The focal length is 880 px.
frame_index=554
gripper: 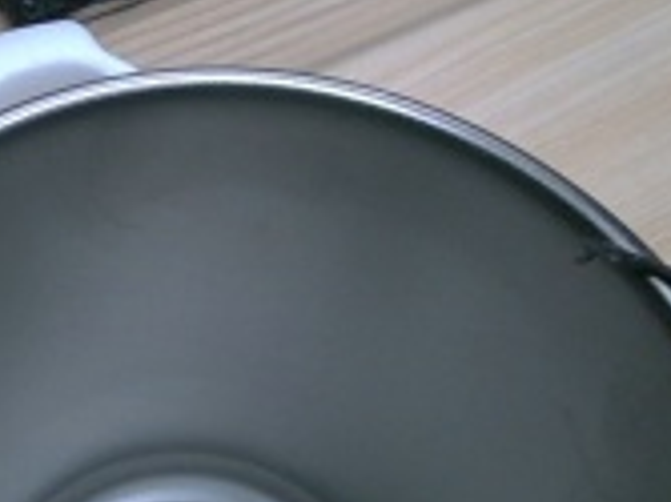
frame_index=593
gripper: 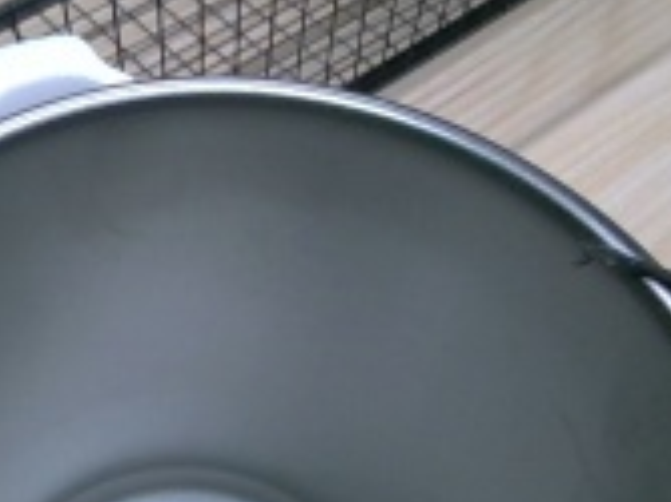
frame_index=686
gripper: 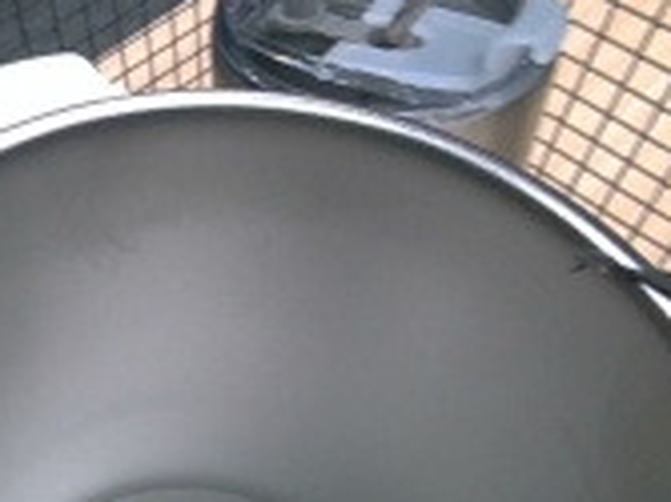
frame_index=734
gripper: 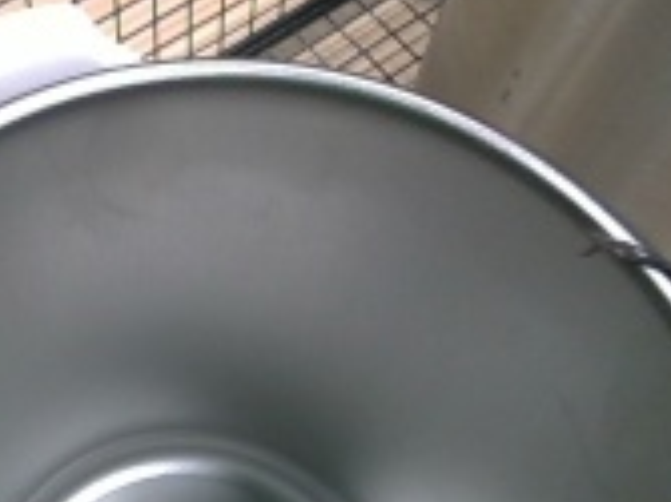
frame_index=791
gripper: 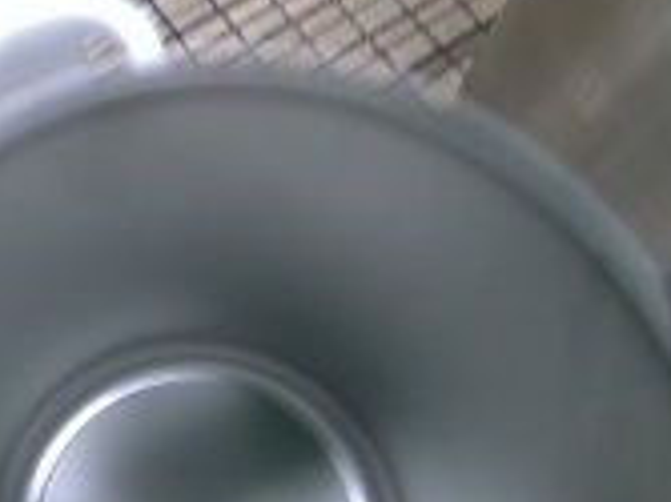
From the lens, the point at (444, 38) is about 0.229 m away.
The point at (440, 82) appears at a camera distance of 0.224 m.
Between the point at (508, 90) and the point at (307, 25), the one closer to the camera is the point at (508, 90).
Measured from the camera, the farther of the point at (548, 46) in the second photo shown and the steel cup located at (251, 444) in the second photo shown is the point at (548, 46) in the second photo shown.
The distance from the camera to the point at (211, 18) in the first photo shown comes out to 0.263 m.
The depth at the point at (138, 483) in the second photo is 0.111 m.
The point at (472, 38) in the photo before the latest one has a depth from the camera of 0.164 m.
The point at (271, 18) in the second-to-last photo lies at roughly 0.306 m from the camera.
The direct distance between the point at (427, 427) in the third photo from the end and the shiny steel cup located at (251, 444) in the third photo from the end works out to 0.022 m.
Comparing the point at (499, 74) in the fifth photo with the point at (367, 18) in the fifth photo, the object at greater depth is the point at (367, 18) in the fifth photo.
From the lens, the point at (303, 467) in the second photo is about 0.111 m away.
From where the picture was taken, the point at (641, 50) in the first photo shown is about 0.277 m away.
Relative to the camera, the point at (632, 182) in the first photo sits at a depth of 0.248 m.
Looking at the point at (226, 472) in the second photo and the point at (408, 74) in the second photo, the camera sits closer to the point at (226, 472) in the second photo.
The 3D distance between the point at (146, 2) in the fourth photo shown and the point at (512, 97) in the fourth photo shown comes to 0.183 m.
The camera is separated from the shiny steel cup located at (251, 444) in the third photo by 0.108 m.
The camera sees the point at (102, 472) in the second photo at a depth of 0.108 m.
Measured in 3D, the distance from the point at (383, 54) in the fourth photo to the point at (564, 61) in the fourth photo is 0.166 m.
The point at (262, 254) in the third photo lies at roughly 0.097 m from the camera.
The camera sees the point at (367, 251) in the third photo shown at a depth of 0.096 m.
